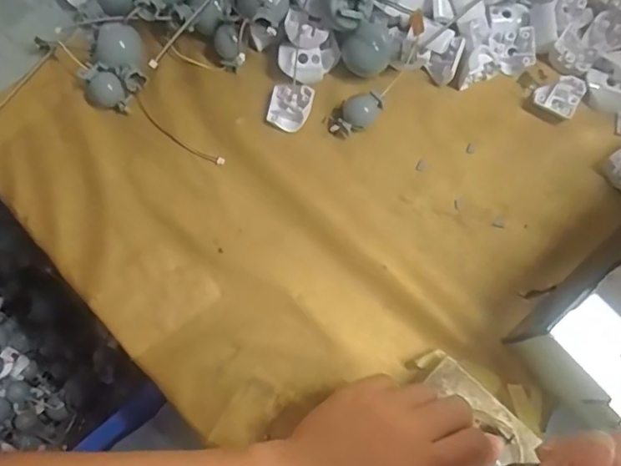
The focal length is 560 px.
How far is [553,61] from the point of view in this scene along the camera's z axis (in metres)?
0.44

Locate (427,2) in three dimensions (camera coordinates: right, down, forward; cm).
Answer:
(8.9, -17.5, 42.7)

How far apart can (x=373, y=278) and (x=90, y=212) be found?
206mm

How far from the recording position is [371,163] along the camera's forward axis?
1.357 feet

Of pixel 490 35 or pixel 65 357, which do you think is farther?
pixel 65 357

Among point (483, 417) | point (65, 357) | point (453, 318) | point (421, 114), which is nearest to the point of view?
point (483, 417)

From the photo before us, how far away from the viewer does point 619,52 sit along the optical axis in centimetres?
43.3

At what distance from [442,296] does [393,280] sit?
0.04 m

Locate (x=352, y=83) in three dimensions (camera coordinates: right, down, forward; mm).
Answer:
(32, -115, 433)

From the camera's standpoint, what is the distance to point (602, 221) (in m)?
0.40

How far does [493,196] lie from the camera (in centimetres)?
40.9

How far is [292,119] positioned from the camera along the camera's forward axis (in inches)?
16.49

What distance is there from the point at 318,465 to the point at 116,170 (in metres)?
0.25

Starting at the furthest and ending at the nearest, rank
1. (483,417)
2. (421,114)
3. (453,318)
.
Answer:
(421,114) → (453,318) → (483,417)

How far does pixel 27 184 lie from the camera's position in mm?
410

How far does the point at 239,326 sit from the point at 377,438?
13.6cm

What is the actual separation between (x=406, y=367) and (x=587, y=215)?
0.17 metres

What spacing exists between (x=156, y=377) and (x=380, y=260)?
170mm

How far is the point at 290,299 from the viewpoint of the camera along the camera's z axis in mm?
379

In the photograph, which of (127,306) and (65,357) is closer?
(127,306)

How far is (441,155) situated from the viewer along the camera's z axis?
41.6 cm

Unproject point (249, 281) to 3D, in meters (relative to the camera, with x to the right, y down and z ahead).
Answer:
(-0.041, 0.033, 0.385)

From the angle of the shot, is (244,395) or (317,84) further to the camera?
(317,84)
